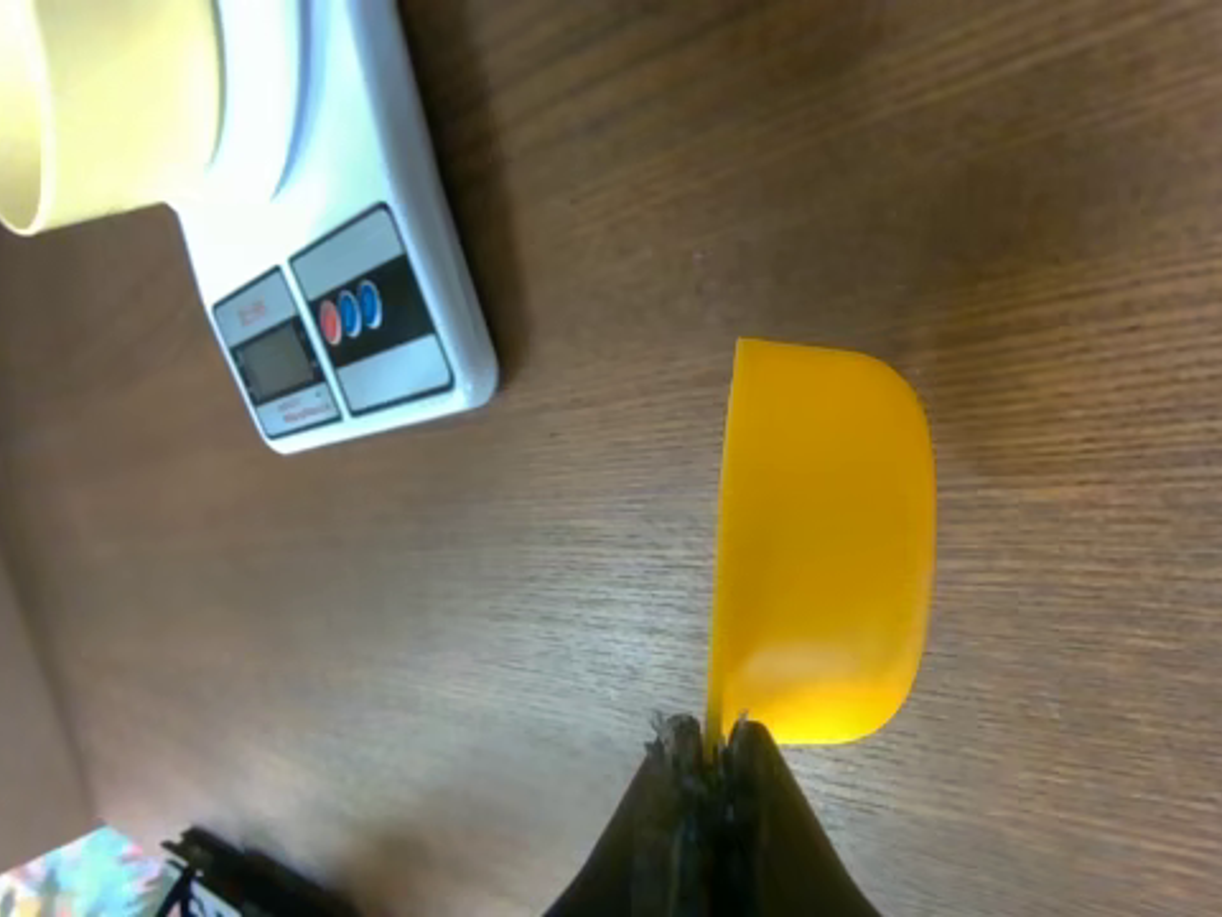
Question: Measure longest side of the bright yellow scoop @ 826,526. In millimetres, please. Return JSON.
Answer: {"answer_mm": 56}

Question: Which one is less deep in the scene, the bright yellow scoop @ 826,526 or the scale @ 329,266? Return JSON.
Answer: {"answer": "bright yellow scoop"}

